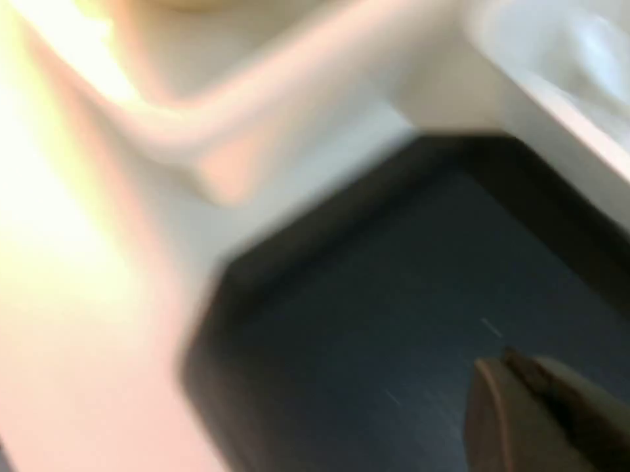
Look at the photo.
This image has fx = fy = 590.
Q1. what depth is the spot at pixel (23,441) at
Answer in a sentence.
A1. In camera coordinates, the spot at pixel (23,441) has a depth of 38.2cm.

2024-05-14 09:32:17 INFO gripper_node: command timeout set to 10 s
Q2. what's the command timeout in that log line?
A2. 10 s

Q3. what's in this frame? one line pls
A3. A blurry close-up of a dark, shallow tray-like container next to whitish plastic bins, with part of a dark object at the bottom right.

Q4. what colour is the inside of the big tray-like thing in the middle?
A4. Very dark, near black

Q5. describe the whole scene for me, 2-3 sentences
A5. A dark rectangular tray-like container fills much of the view, with whitish bin-like containers along the top. The left side is a pale surface washed out by bright, warm light. The image is quite blurry, and a dark brownish object pokes in at the bottom right corner.

